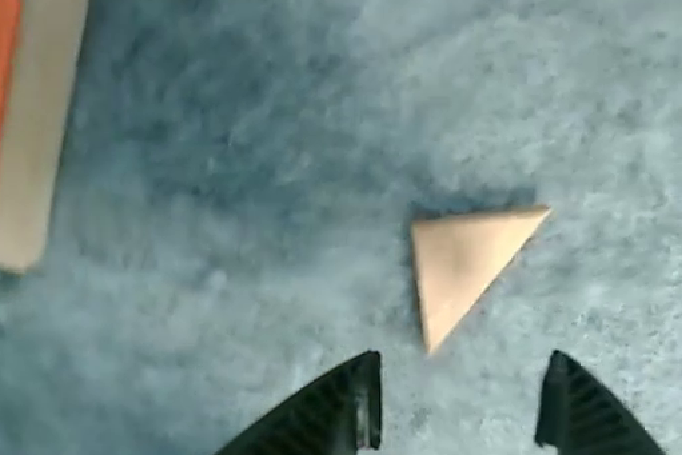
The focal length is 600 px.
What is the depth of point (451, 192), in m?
0.151
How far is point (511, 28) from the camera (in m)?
0.143
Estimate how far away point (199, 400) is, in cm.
16.0
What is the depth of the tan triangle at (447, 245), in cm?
15.3
